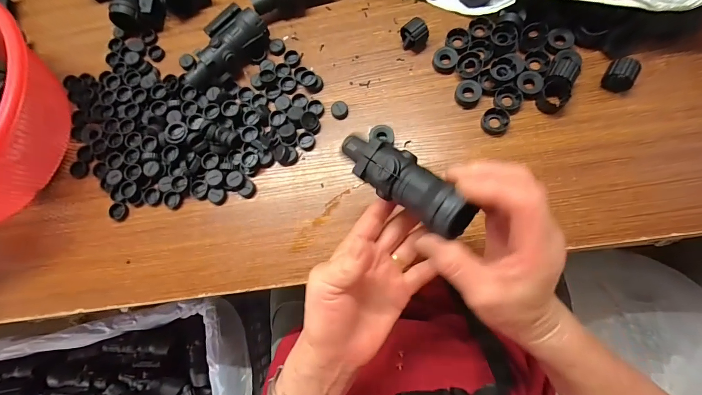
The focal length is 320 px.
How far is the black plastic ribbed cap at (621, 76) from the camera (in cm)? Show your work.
Edge pixels: (630, 56), (611, 92)
Actual span ~ 4.5 cm
Span in pixels = sqrt((630 - 611)**2 + (92 - 56)**2) = 41 px
Distance = focal length * actual span / span in pixels = 320 * 4.5 / 41 = 35.1 cm
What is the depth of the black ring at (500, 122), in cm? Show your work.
Edge pixels: (480, 121), (509, 121)
Actual span ~ 3.4 cm
Span in pixels = 509 - 480 = 29 px
Distance = focal length * actual span / span in pixels = 320 * 3.4 / 29 = 37.5 cm
